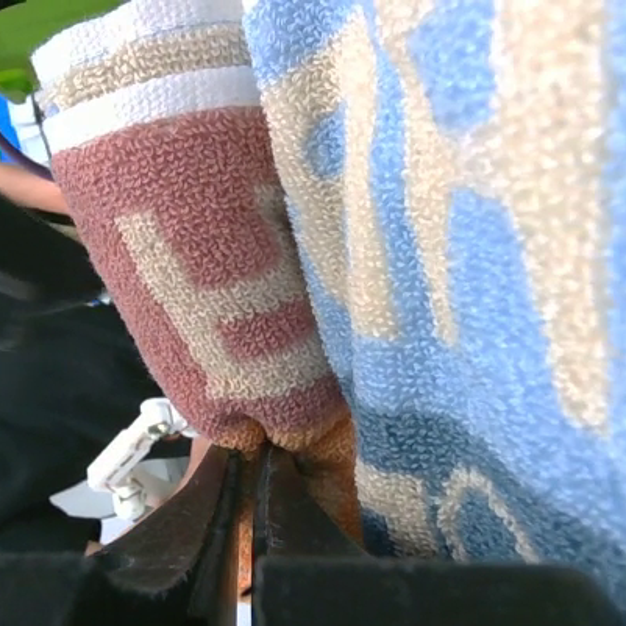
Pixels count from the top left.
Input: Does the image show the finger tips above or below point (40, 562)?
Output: Above.
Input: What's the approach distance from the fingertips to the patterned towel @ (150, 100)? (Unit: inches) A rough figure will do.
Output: 1 in.
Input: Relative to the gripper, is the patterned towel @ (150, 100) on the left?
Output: yes
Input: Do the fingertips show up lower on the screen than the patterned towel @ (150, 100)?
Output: Yes.
